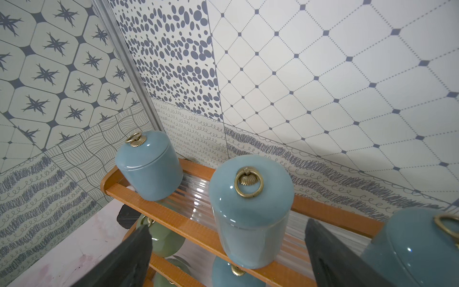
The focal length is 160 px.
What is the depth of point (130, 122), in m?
0.639
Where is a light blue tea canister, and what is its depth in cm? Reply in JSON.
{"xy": [412, 252], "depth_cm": 10.7}
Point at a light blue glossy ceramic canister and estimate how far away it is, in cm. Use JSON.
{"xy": [251, 186], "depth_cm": 13.8}
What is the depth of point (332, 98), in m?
0.246
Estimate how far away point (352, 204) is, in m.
0.324
